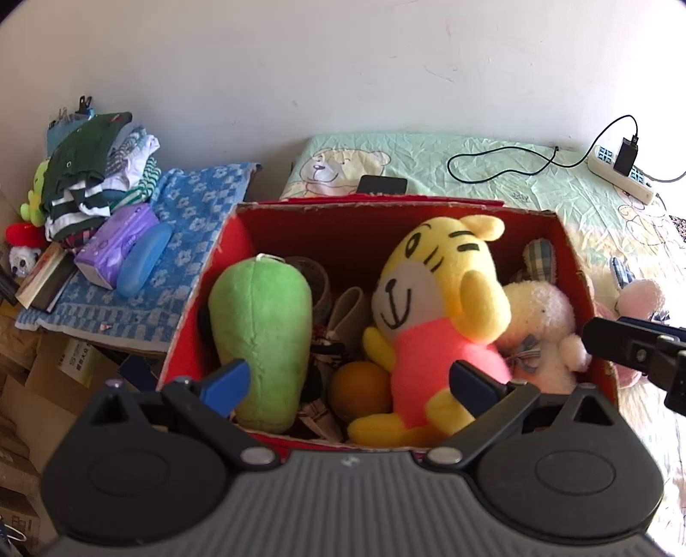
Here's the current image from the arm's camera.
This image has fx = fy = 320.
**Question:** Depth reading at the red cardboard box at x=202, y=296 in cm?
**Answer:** 21.7 cm.

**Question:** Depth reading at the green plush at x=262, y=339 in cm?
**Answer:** 19.7 cm.

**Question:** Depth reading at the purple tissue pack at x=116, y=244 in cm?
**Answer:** 40.1 cm.

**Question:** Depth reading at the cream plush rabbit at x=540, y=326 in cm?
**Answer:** 18.4 cm.

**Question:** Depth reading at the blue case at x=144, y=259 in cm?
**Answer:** 41.1 cm.

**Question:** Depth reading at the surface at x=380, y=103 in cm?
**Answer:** 53.6 cm.

